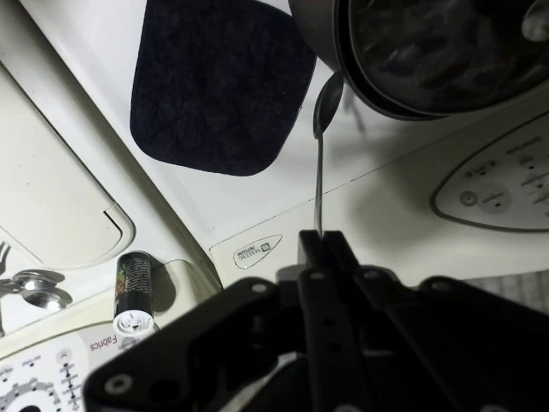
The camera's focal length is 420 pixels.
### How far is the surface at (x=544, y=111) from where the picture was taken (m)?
0.509 m.

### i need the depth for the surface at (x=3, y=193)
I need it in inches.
14.7 in.

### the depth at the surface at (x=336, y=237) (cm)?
16.0 cm.

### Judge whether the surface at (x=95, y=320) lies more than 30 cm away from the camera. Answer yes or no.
Yes.

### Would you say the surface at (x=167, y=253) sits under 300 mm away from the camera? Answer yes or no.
No.

